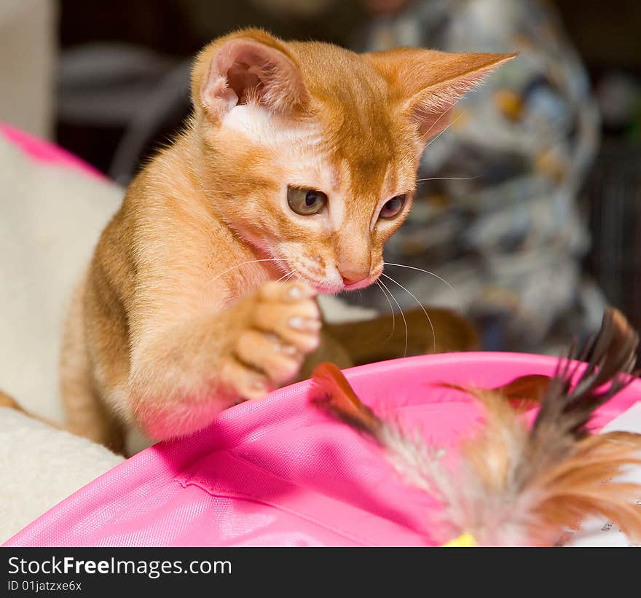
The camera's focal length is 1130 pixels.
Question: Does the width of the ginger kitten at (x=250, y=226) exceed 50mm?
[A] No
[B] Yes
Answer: B

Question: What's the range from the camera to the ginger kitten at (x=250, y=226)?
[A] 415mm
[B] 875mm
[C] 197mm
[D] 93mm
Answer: A

